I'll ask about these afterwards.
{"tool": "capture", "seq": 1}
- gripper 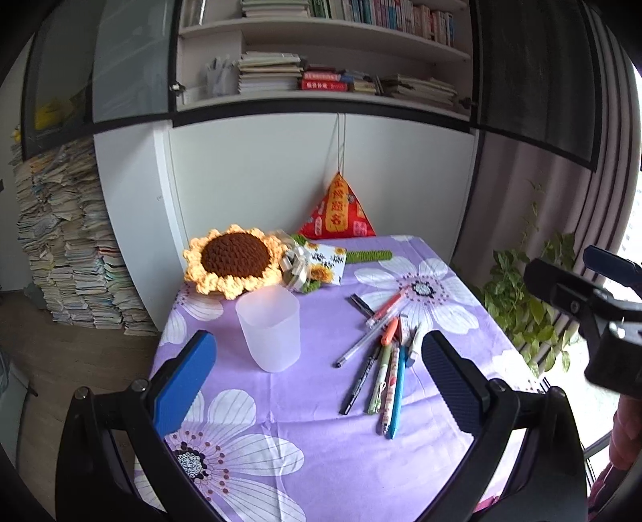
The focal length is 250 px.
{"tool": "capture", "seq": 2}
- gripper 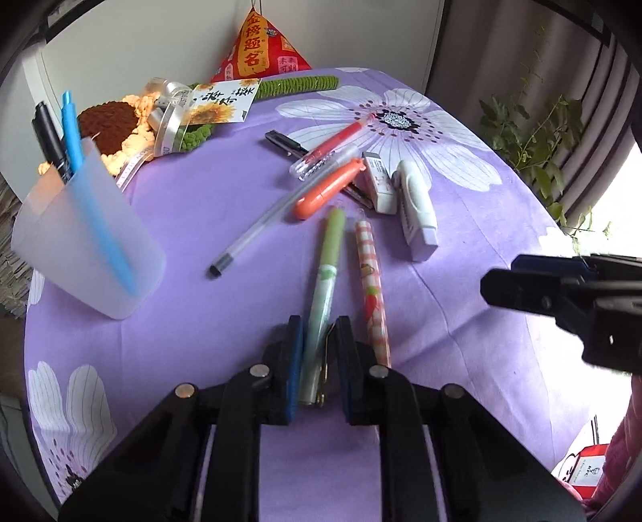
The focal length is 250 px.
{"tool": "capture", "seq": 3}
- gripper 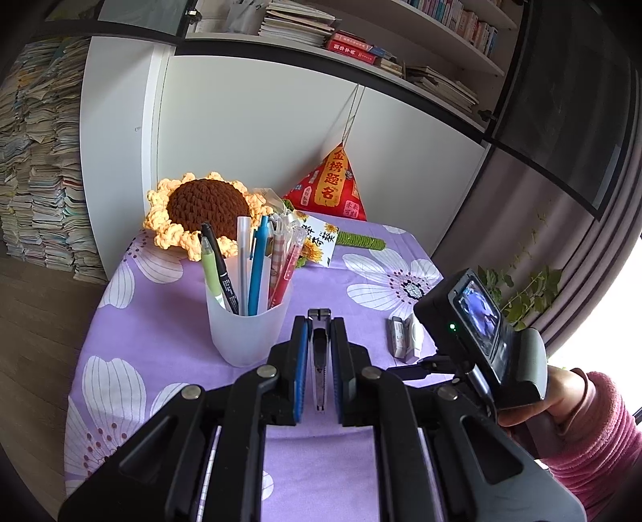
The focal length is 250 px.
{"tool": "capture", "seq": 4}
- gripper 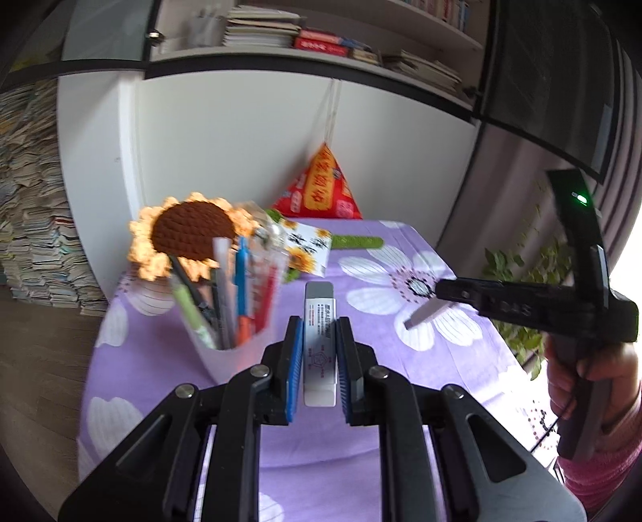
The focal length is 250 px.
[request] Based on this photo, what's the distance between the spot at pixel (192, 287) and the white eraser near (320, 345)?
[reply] 11.6 cm
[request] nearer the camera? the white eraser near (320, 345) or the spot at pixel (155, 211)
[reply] the white eraser near (320, 345)
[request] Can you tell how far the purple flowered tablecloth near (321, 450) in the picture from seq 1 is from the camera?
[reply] 21.5 cm
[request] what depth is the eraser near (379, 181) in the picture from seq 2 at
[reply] 16.8 cm
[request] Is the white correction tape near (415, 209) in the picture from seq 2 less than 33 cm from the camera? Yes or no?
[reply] yes
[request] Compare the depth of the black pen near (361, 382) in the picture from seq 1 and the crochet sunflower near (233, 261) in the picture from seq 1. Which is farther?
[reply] the crochet sunflower
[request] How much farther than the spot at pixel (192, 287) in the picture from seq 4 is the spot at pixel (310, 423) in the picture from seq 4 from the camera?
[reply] 2.9 cm
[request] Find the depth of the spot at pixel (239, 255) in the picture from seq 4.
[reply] 18.3 cm
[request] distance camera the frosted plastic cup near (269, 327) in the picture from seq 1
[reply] 25.3 cm
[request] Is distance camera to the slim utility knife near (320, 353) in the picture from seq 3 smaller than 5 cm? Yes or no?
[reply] no
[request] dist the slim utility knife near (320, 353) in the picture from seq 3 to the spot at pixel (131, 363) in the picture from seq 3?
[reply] 21.6 cm
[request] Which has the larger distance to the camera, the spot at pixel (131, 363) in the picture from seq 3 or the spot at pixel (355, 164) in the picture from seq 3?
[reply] the spot at pixel (355, 164) in the picture from seq 3
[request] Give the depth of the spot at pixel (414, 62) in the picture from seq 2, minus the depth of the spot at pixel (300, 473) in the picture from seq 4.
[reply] 38.7 cm
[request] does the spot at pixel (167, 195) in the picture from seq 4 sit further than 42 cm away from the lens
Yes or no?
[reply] yes
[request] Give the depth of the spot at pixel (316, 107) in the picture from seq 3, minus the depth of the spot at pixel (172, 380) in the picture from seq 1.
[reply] 47.6 cm
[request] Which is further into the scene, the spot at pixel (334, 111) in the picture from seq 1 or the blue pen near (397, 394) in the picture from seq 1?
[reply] the spot at pixel (334, 111) in the picture from seq 1
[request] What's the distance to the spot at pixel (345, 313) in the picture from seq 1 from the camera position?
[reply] 40.4 cm
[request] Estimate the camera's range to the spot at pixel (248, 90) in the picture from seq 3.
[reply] 47.8 cm
